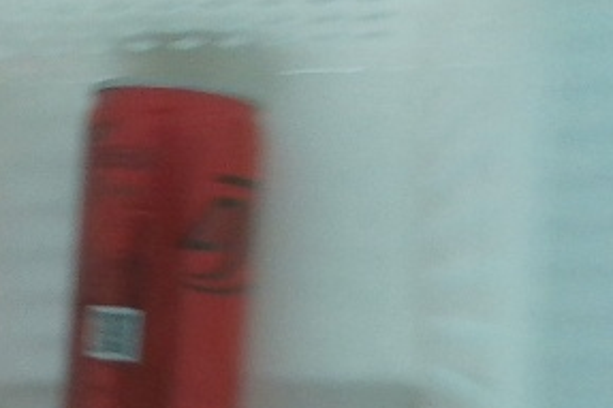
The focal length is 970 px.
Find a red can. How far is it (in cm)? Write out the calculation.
Location: (156, 323)
Edge pixels: (75, 317), (247, 331)
Apparent size = sqrt((247 - 75)^2 + (331 - 317)^2) = 173 px
Actual size: about 4.9 cm
Distance from the camera = focal length * actual size / apparent size = 970 * 4.9 / 173 = 27.5 cm
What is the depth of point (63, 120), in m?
0.327
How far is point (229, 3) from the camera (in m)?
0.287
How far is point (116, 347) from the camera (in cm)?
26.1
